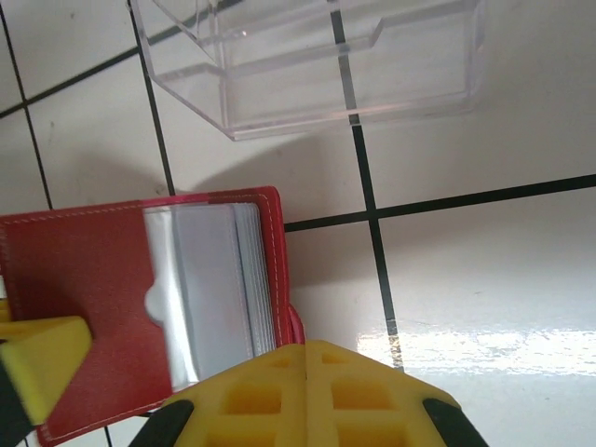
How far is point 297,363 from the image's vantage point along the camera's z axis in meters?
0.077

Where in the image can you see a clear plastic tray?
(317, 65)

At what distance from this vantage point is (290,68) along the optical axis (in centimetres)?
15.2

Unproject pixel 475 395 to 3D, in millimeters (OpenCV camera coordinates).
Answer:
(69, 66, 142)

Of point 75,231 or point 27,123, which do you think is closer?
point 75,231

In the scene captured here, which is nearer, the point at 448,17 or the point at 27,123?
the point at 448,17

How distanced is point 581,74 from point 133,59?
0.621 feet

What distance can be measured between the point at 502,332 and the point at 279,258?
3.48 inches

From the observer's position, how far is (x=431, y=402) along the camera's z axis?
61 millimetres

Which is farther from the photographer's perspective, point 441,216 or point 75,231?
point 75,231

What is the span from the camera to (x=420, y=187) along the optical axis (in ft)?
0.455

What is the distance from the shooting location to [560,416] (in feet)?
0.431

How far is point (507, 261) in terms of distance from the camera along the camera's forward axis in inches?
5.14

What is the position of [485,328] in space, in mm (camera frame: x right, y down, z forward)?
(71, 38, 137)

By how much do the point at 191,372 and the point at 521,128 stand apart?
0.170 m

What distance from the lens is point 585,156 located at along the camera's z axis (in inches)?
4.60

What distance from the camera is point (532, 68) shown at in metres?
0.119

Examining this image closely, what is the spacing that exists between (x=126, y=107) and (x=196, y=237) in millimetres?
87
